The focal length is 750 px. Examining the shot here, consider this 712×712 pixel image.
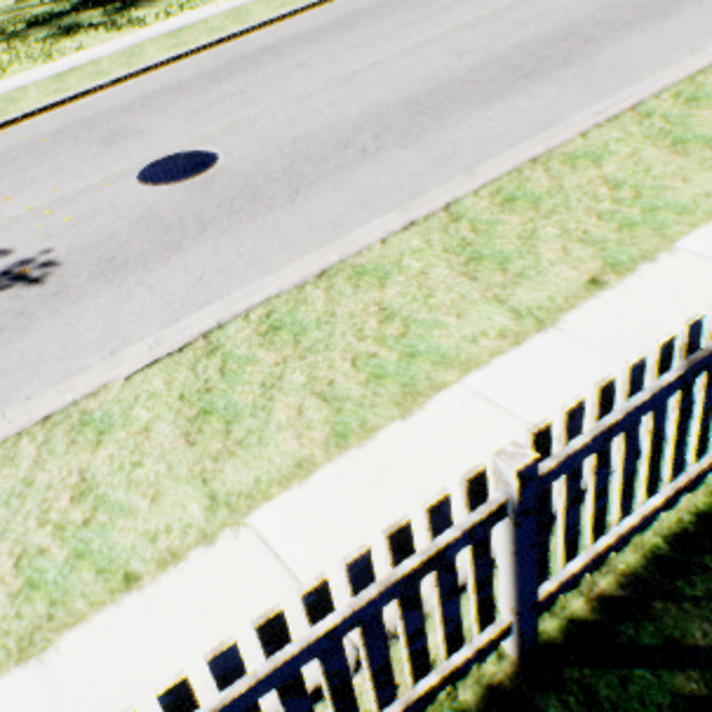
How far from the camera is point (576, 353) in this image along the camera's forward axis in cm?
544

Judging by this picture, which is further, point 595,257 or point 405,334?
point 595,257

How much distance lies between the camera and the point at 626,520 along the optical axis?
4064 millimetres

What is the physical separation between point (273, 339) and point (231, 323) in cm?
50

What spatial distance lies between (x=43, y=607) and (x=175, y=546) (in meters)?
0.83

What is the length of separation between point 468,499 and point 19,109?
12.9m

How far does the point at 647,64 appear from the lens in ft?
32.2

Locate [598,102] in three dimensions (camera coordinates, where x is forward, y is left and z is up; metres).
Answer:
(9.13, -2.70, 2.94)

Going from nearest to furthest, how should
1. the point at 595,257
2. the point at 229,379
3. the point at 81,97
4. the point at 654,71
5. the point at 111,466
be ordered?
the point at 111,466, the point at 229,379, the point at 595,257, the point at 654,71, the point at 81,97

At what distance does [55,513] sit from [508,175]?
5.36m

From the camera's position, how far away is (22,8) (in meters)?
23.7

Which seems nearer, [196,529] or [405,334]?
[196,529]

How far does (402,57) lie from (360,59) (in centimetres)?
71

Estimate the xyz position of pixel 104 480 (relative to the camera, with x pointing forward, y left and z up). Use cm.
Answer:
(494, 172, -85)

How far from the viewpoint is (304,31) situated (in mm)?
14125

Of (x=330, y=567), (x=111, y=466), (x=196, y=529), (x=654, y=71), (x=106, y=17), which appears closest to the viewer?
(x=330, y=567)

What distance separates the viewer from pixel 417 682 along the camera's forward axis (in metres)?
3.47

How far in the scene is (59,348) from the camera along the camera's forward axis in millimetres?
6508

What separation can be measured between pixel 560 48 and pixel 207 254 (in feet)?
20.6

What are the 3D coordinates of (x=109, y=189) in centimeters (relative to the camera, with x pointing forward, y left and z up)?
(934, 324, 219)

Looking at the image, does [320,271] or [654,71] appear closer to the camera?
[320,271]

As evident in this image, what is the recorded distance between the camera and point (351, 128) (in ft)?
31.8

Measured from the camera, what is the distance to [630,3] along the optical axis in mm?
11909
